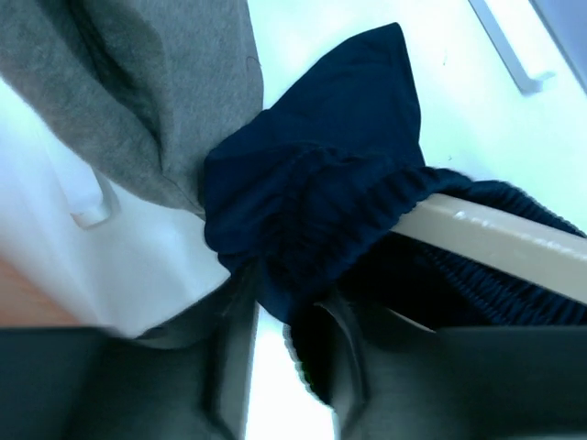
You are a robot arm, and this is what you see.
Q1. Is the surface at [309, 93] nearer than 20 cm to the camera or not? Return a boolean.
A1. False

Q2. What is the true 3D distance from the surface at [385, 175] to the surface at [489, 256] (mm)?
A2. About 37 mm

